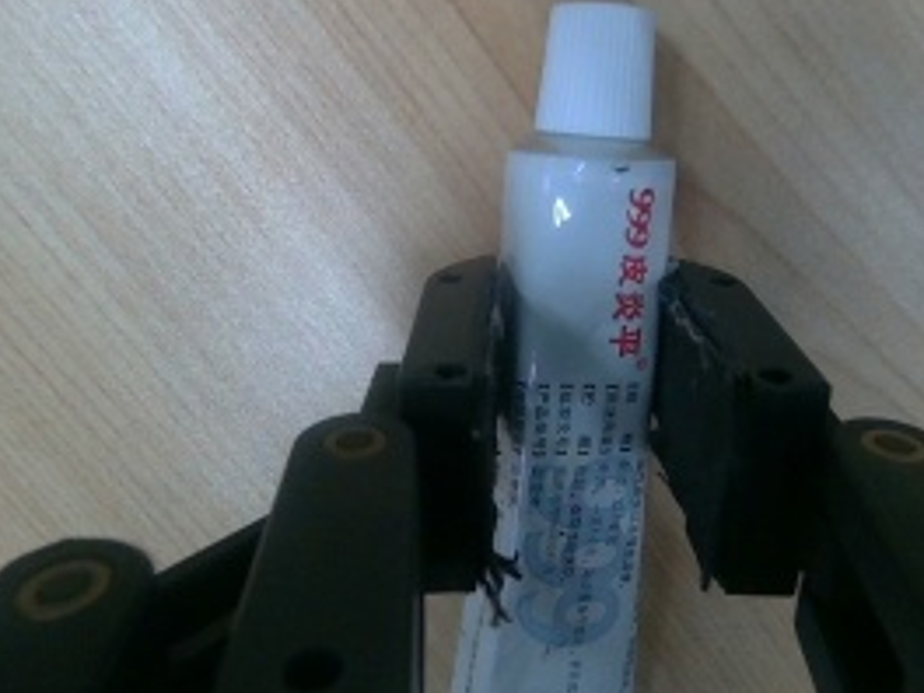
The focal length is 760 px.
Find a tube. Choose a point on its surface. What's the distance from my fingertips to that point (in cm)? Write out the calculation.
Where the fingertips would meet: pixel (563, 334), depth ≈ 11.2 cm
Tube: pixel (589, 180), depth ≈ 8.2 cm
Forward = object depth − fingertip depth = 8.2 − 11.2 = -3.0 cm
Right of the fingertips ≈ 0.0 cm
Down from the fingertips ≈ -1.8 cm
Straight-line distance = √(forward² + right² + down²) = √((-3.0)² + 0.0² + (-1.8)²) = 3.5 cm
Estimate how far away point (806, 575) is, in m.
0.075
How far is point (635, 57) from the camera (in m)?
0.083
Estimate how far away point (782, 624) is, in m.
0.124
